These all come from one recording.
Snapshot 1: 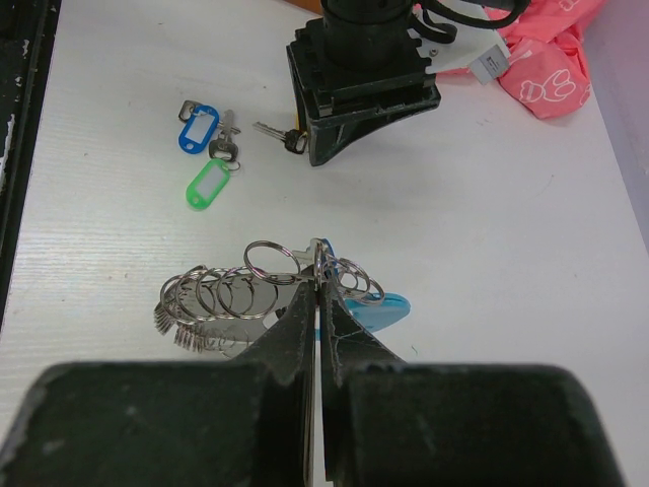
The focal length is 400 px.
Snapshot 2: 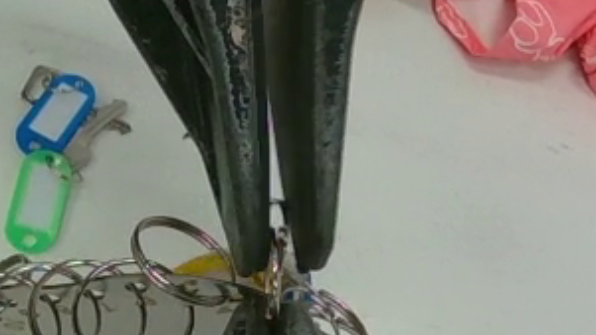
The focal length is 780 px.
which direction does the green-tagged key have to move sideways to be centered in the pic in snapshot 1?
right
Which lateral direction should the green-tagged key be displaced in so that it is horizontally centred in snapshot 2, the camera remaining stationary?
right
